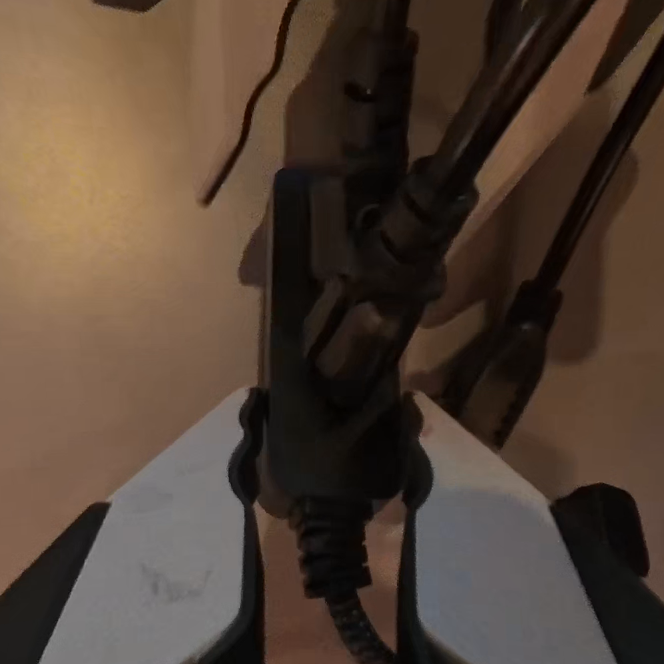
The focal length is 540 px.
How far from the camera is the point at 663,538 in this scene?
0.755ft

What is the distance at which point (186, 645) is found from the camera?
6.2 centimetres

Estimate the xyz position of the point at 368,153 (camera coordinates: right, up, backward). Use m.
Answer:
(0.008, 0.037, -0.133)

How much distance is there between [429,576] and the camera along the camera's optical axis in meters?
0.074

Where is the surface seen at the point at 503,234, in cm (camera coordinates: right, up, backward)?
(7.0, 3.6, -23.2)

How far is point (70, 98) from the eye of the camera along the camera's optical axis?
8.23 inches

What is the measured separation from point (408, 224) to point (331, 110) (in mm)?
133

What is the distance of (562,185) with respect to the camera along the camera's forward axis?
23.8 centimetres

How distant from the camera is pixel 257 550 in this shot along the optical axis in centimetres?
7.9

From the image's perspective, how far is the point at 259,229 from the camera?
0.215 meters

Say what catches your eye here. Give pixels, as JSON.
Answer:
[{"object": "black power strip", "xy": [303, 301]}]

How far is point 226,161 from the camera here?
15.6 cm
